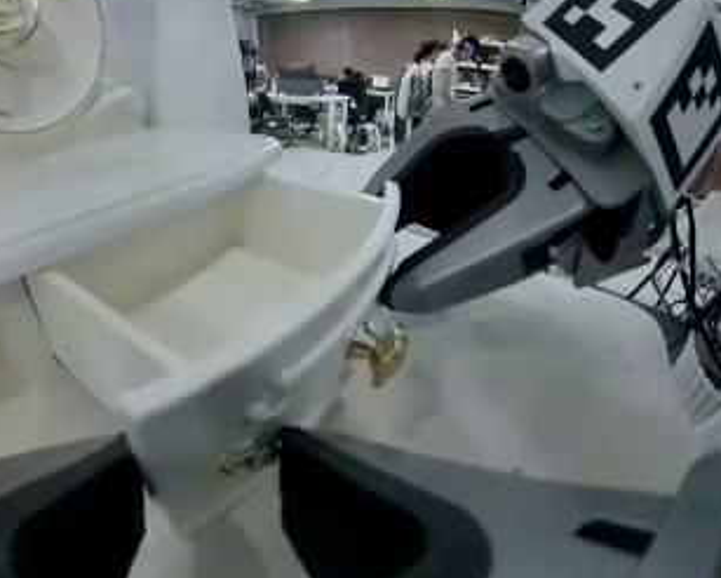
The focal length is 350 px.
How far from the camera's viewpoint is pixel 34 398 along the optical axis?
121mm

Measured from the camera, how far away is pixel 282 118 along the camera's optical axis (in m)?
4.554

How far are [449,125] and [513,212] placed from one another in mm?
69

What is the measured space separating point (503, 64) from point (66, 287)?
8.36 inches

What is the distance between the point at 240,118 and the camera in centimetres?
28.6

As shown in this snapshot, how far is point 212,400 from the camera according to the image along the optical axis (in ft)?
0.246

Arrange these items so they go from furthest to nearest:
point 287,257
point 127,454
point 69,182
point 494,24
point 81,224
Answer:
1. point 494,24
2. point 287,257
3. point 69,182
4. point 81,224
5. point 127,454

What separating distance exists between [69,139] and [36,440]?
19.5cm

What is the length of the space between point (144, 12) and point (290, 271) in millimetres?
258

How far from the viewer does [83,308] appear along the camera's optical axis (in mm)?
82

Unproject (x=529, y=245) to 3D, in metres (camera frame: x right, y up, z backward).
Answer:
(0.072, 0.017, -0.158)

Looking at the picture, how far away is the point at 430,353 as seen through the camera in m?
0.222

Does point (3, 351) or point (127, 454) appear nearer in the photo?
point (127, 454)

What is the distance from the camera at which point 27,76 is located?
0.126 m

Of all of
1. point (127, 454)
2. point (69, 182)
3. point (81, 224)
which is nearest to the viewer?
point (127, 454)

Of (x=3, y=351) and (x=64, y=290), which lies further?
(x=3, y=351)

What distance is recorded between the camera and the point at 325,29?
4.510m

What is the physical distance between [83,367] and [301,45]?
5.672 m

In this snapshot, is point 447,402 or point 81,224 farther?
point 447,402

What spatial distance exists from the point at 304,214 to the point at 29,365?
154mm

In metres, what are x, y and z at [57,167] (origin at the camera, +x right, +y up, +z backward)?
(-0.157, 0.068, -0.136)

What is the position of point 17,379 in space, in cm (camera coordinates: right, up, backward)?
(-17.1, -5.4, -12.4)

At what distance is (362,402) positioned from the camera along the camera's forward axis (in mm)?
180
